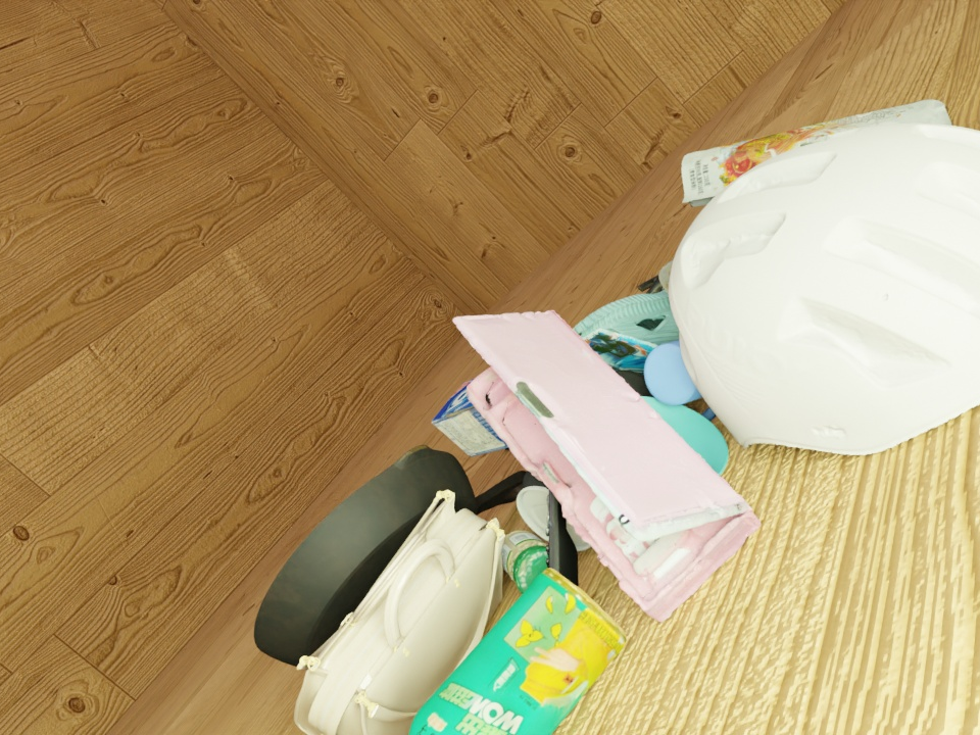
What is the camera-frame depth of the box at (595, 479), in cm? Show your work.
Edges: (457, 316), (709, 578)
Real size across the line of sight ≈ 23.0 cm
Apparent size = sqrt((709 - 457)^2 + (578 - 316)^2) = 364 px
Focal length ≈ 940 px
Depth = focal length * real size / apparent size = 940 * 23.0 / 364 = 59.4 cm
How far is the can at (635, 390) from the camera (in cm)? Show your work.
Edges: (517, 385), (649, 544)
Real size across the line of sight ≈ 17.0 cm
Apparent size = sqrt((649 - 517)^2 + (544 - 385)^2) = 207 px
Depth = focal length * real size / apparent size = 940 * 17.0 / 207 = 77.2 cm
